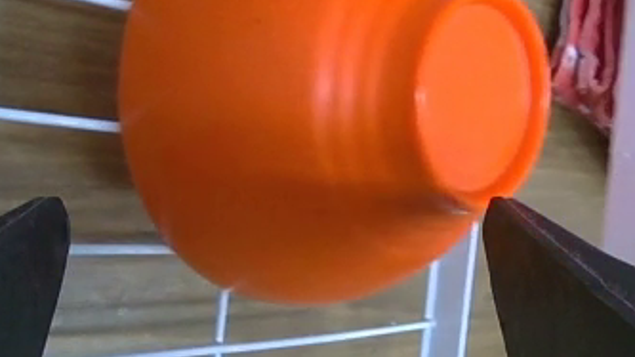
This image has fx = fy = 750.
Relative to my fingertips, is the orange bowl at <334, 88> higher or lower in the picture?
Higher
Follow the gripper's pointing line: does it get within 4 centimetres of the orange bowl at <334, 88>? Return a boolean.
True
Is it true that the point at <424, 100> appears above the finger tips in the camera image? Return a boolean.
True
